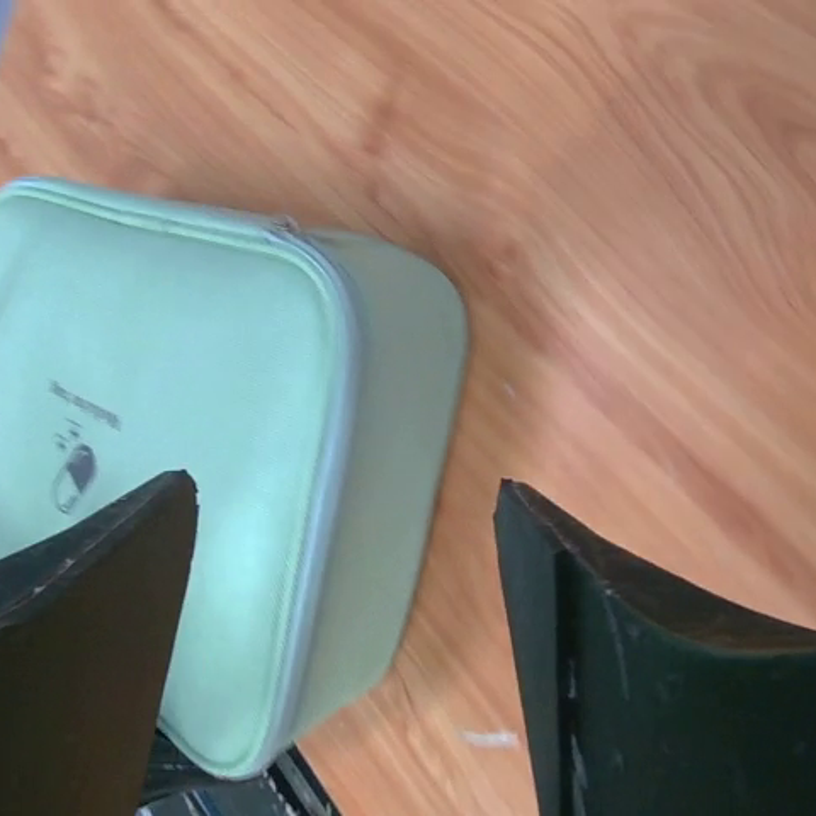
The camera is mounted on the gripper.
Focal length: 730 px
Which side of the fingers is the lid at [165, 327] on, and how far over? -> 79 mm left
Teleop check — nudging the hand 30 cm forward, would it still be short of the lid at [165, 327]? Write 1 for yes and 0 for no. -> 0
